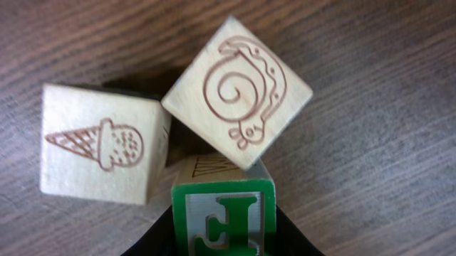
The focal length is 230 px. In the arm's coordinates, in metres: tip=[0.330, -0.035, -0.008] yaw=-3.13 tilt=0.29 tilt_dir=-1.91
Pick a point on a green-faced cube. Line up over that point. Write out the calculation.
Green-faced cube: at (224, 195)
Spot straight below the gripper: (225, 211)
Offset right in the image: about -0.003 m
Offset up in the image: about 0.020 m
Image right, in the arm's axes = (cos(yaw), sin(yaw)) = (cos(-3.13), sin(-3.13)) = (-1.000, -0.012)
Image up, in the arm's axes = (-sin(yaw), cos(yaw)) = (0.012, -1.000)
Move = offset right * image right + offset up * image up = -0.003 * (-1.000, -0.012) + 0.020 * (0.012, -1.000) = (0.003, -0.020) m
Goal = tip + move = (0.330, -0.035) + (0.003, -0.020) = (0.333, -0.055) m
Distance to move = sqrt(0.003^2 + (-0.020)^2) = 0.02022 m
Lined up before the move (within 0.02 m)? 0.02022 >= 0.02, so no
